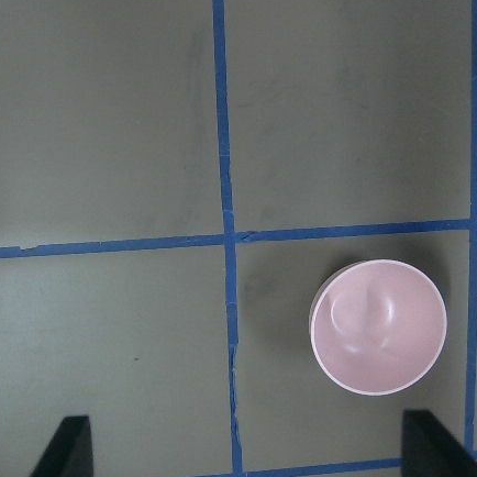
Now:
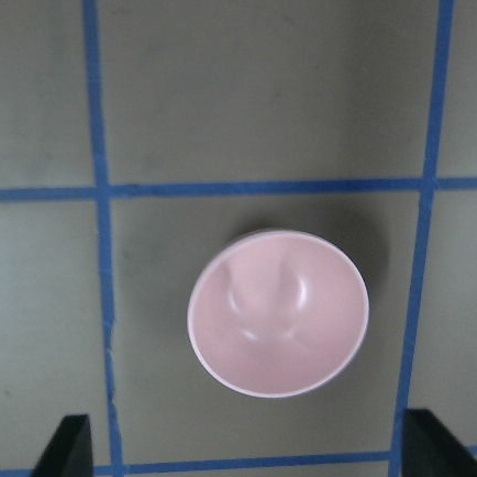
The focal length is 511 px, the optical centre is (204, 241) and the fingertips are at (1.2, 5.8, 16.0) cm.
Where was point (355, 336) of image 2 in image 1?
[437, 342]
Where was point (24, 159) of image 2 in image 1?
[172, 215]
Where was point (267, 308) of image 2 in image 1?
[360, 326]
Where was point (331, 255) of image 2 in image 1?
[413, 277]
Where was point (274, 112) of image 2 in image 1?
[357, 173]
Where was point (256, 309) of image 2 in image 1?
[352, 328]
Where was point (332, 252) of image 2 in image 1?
[414, 273]
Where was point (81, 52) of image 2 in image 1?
[216, 135]
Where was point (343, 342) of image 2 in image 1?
[427, 348]
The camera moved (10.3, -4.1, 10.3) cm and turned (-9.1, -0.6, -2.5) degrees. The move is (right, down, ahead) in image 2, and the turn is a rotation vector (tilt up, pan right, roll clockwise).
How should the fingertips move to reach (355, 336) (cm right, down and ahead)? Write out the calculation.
Match in image 1: (437, 342)
Lens distortion: small
With the camera's turn undone = (437, 342) rotated by (9.1, 0.6, 2.5) degrees = (436, 270)
Parallax in x = 436 - 355 = 81 px
Pixels from centre = 436 - 204 = 232 px
Depth = (focal length * move right - pixels from centre * move ahead) / parallax = (511 * 10.3 - 232 * 10.3) / 81 = (5263.3 - 2389.6) / 81 = 2873.7 / 81 = 35.5 cm
Right of the camera = (x - centre x) * depth / focal length = (355 - 204) * 35.5 / 511 = 10.5 cm
Down from the camera = (y - centre y) * depth / focal length = (336 - 241) * 35.5 / 511 = 6.6 cm
Offset = (right, down, depth) - fingertips = (10.5, 6.6, 35.5) - (1.2, 5.8, 16.0) = (9.3, 0.8, 19.5) cm
Would the fingertips close on that exact spot? no
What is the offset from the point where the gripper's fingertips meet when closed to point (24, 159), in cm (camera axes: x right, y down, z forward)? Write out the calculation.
Match in image 1: (172, 215)
Lens distortion: small
With the camera's turn undone = (172, 215) rotated by (9.1, 0.6, 2.5) degrees = (180, 131)
Parallax in x = 180 - 24 = 156 px
Pixels from centre = 180 - 204 = -24 px
Depth = (focal length * move right - pixels from centre * move ahead) / parallax = (511 * 10.3 - (-24) * 10.3) / 156 = (5263.3 - (-247.2)) / 156 = 5510.5 / 156 = 35.3 cm
Right of the camera = (x - centre x) * depth / focal length = (24 - 204) * 35.3 / 511 = -12.4 cm
Down from the camera = (y - centre y) * depth / focal length = (159 - 241) * 35.3 / 511 = -5.7 cm
Offset = (right, down, depth) - fingertips = (-12.4, -5.7, 35.3) - (1.2, 5.8, 16.0) = (-13.6, -11.5, 19.3) cm
Would the fingertips close on that exact spot? no
